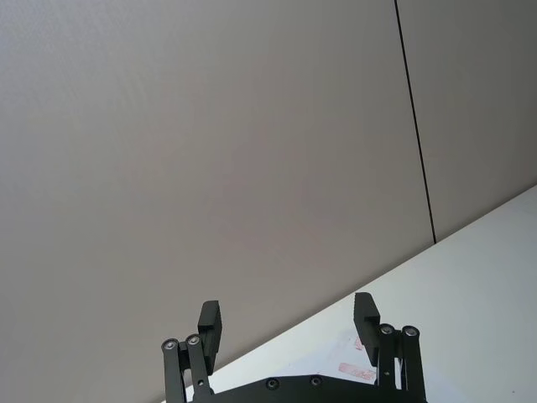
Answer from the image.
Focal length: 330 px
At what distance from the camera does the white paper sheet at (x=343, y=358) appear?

approximately 14.3 inches

